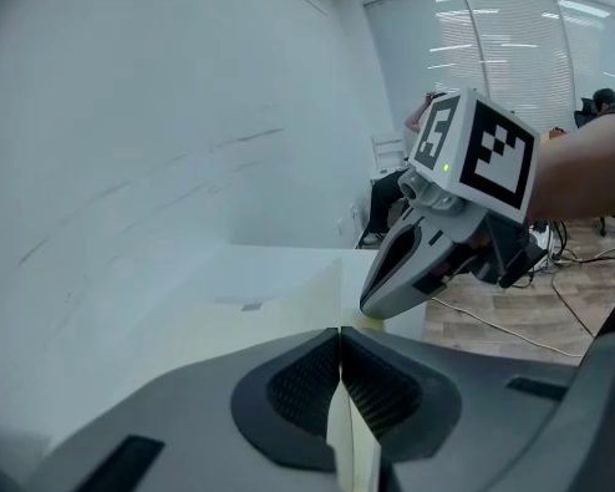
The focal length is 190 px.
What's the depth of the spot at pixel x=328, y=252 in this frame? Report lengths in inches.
15.9 inches.
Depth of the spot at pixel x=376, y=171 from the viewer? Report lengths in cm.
197.4 centimetres.
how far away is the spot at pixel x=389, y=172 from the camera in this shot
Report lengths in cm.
186.1 centimetres.
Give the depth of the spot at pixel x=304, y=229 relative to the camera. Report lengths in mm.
980 millimetres.
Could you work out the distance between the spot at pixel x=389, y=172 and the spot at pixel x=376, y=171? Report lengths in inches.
6.4 inches.
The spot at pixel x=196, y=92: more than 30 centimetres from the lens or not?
Yes.
